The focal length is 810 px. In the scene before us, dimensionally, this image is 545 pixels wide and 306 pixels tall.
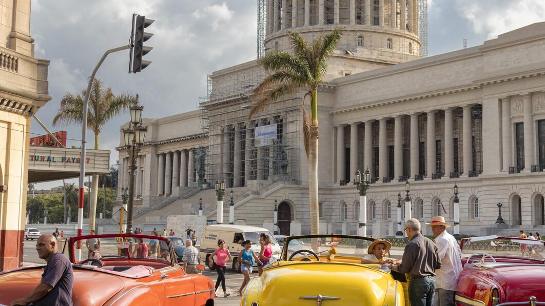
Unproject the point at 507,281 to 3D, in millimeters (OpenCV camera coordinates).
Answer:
(2899, 1584, 10024)

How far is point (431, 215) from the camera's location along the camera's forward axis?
2792 inches

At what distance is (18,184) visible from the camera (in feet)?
72.6

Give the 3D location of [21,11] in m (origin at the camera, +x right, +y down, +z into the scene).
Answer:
(-6.95, -3.92, 22.60)

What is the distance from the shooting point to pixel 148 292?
922 centimetres

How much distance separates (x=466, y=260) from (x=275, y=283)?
460 centimetres

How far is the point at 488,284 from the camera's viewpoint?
1027cm

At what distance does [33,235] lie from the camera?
77661 millimetres

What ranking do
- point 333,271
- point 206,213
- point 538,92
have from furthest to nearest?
point 206,213
point 538,92
point 333,271

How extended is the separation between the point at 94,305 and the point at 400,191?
69.7 metres

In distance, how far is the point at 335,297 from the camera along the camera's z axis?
30.4 feet

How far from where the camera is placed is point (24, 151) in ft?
73.5

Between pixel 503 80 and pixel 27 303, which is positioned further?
pixel 503 80

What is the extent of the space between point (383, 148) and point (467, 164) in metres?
11.6

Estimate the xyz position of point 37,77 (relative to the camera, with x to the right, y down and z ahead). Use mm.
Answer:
(-6546, -2106, 22798)

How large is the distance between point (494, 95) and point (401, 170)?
50.0 feet

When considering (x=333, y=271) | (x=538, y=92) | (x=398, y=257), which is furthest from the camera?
(x=538, y=92)

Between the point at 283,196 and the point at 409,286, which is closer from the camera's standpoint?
the point at 409,286

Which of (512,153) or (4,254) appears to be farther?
(512,153)

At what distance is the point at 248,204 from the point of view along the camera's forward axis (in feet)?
248

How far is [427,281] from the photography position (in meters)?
10.5

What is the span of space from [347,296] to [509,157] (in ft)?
190

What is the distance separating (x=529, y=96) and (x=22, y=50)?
48876 mm
